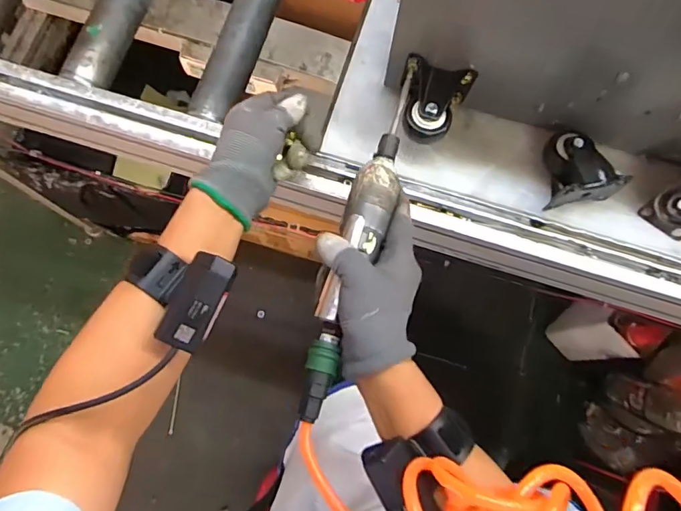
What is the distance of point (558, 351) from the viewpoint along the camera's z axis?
3.990 feet

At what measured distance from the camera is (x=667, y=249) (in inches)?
19.04

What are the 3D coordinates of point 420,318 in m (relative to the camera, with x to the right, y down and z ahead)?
(0.218, 0.171, 1.292)

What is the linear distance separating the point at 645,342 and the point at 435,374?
492 millimetres

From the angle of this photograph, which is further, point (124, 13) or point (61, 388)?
point (124, 13)

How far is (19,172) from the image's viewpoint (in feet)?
2.727

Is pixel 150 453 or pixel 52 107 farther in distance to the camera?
pixel 150 453

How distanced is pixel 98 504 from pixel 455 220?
1.257 feet

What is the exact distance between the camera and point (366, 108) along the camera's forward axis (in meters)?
0.504

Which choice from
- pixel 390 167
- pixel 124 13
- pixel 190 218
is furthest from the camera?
pixel 124 13

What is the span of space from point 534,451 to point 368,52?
109.4cm

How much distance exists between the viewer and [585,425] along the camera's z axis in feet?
3.948

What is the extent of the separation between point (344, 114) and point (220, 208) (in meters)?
0.197

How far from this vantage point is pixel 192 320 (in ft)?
1.073

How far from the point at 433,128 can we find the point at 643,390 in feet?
2.629

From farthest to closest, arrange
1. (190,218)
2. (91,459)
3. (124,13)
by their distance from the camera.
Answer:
(124,13), (190,218), (91,459)

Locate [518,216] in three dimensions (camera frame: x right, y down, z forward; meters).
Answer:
(0.182, -0.040, 0.485)

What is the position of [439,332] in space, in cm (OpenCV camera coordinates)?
(27.0, 20.8, 128.4)

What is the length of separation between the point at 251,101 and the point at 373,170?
13.2cm

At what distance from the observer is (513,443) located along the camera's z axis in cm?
119.6

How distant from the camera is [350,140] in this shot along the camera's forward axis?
0.492 metres

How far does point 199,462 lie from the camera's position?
3.772 feet

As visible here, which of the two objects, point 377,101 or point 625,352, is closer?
point 377,101
